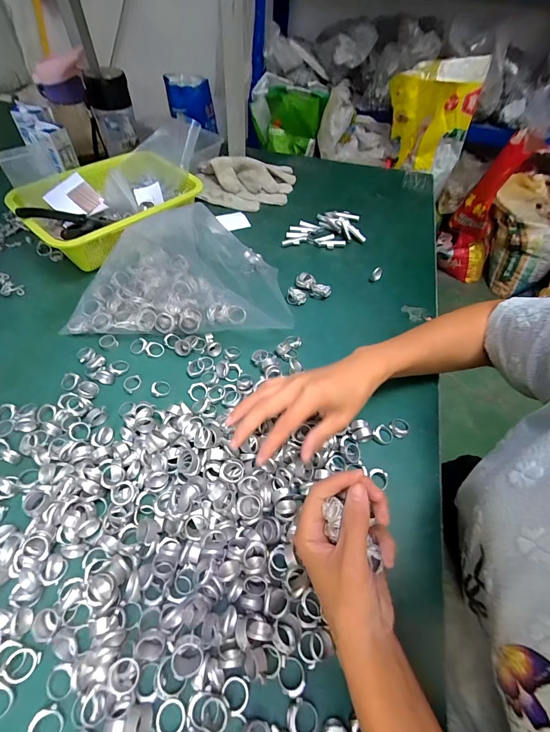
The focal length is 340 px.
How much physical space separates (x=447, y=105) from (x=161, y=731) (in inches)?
67.05

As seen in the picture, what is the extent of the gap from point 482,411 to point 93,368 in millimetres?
1220

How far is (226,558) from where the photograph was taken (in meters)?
0.297

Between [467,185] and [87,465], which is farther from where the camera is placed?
[467,185]

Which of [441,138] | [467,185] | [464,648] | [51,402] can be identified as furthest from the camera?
[467,185]

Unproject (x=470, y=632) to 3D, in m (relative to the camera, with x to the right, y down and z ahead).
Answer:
(0.195, 0.266, 0.334)

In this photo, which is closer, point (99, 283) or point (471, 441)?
point (99, 283)

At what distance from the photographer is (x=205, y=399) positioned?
0.396 meters

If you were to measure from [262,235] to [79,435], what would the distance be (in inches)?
17.20

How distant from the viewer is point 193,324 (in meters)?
0.468

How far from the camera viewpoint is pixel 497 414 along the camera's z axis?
1161 mm

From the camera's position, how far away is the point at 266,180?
0.697 metres

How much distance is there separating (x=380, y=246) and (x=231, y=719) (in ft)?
2.101

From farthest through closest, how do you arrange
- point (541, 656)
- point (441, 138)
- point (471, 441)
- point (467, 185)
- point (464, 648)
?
1. point (467, 185)
2. point (441, 138)
3. point (471, 441)
4. point (464, 648)
5. point (541, 656)

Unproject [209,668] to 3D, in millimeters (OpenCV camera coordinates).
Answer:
(-51, 232, 258)

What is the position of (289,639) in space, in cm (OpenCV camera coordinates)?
(1.2, 22.3, 27.3)

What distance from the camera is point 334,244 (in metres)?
0.597

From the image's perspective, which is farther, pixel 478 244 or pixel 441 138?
pixel 478 244

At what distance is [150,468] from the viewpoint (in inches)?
13.66

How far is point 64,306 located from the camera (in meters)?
0.496

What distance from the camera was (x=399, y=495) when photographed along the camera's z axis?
35.0 centimetres

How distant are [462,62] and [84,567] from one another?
5.547 ft

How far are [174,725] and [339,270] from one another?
1.818ft
